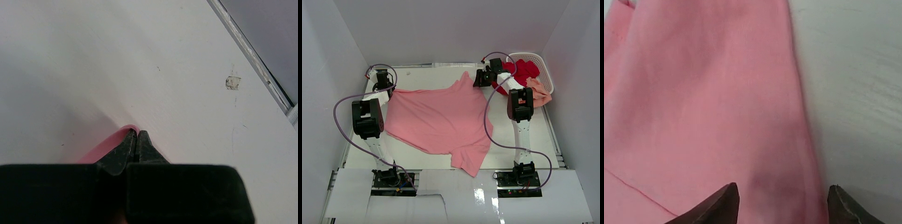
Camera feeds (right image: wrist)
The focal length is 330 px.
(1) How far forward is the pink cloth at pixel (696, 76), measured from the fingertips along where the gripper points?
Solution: ~5.8 cm
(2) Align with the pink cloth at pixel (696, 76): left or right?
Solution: left
